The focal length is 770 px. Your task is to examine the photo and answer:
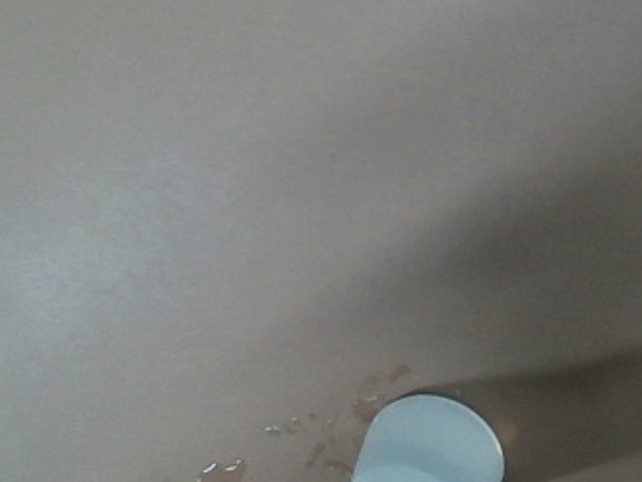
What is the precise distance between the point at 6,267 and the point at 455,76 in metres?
0.27

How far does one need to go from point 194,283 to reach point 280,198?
0.233 ft

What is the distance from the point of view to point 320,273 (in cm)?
37.4

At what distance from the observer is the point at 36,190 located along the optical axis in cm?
42.0

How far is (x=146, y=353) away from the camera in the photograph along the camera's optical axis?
0.43m

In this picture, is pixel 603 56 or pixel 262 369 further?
pixel 262 369

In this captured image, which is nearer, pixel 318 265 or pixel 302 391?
pixel 318 265

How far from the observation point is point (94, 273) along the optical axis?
16.77 inches

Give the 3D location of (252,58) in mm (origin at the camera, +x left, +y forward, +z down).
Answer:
(28, 348, -79)

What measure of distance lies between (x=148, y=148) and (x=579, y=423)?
0.24m

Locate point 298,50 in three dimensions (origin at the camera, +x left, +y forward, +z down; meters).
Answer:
(0.009, 0.338, -0.081)

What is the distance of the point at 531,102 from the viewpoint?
0.31m

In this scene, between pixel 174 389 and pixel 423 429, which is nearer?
pixel 423 429

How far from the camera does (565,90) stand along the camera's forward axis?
0.30 meters

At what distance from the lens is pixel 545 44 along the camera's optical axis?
0.975ft

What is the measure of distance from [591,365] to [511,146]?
4.25 inches

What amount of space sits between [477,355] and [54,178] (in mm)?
228

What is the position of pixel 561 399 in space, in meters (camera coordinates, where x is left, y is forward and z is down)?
(-0.113, 0.349, 0.075)

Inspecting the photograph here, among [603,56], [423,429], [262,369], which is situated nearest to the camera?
[603,56]

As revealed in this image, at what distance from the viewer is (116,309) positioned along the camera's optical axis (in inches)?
16.91

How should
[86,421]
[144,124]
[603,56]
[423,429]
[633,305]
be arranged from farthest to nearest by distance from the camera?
1. [86,421]
2. [144,124]
3. [423,429]
4. [633,305]
5. [603,56]

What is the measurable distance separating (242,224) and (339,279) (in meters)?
0.05

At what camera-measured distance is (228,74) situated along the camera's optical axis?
1.165 feet
